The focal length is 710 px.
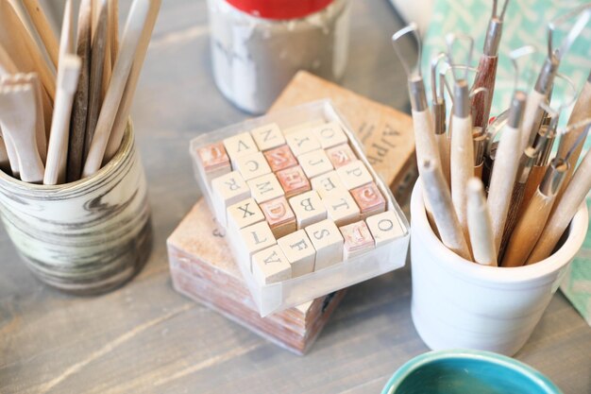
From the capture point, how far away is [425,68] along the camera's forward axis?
19.9 inches

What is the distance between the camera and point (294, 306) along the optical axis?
0.37 metres

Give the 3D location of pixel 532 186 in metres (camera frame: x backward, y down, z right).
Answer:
(-0.34, -0.01, 0.11)

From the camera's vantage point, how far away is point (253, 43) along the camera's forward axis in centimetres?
47

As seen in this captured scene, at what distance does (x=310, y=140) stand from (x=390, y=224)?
0.07 m

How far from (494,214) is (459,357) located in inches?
2.7

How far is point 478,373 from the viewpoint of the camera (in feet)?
1.09

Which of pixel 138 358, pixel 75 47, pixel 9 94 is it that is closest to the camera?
pixel 9 94

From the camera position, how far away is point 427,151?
1.01 ft

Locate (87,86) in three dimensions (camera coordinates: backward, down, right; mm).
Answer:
(-331, -51, -97)

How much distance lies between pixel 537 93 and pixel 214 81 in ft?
0.94

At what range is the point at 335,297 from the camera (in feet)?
1.34

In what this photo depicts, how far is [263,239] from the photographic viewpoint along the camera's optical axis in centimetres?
36

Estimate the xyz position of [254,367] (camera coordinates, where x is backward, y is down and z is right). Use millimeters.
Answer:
(-394, 94, -23)

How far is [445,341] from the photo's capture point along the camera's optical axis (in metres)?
0.39

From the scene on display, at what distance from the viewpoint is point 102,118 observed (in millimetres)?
336

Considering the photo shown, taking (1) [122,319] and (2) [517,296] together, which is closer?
(2) [517,296]

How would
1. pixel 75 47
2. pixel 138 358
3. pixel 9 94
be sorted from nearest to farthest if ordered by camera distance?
pixel 9 94
pixel 75 47
pixel 138 358

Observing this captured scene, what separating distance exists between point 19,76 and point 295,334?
0.64 feet

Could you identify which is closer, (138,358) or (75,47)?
(75,47)

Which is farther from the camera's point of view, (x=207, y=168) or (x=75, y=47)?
(x=207, y=168)

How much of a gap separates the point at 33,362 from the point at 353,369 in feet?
0.58
